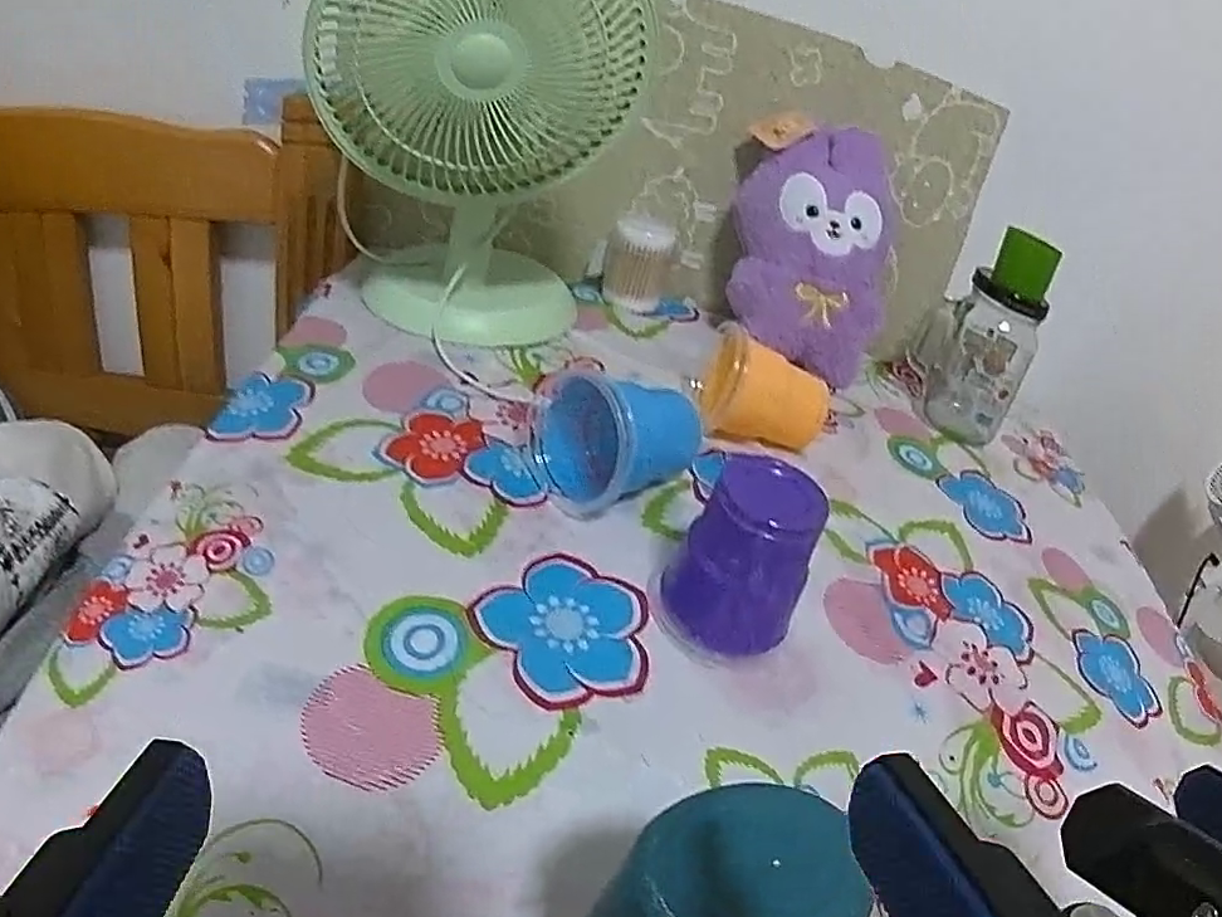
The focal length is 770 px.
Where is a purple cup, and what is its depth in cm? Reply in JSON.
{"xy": [729, 593], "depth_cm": 33.6}
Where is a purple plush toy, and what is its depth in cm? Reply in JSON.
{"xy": [814, 213], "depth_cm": 56.0}
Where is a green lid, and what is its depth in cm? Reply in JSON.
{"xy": [1022, 269], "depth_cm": 50.3}
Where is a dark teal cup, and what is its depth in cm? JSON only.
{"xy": [737, 900], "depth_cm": 15.4}
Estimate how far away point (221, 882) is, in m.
0.236
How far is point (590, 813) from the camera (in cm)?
28.6
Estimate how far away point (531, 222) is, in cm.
67.0
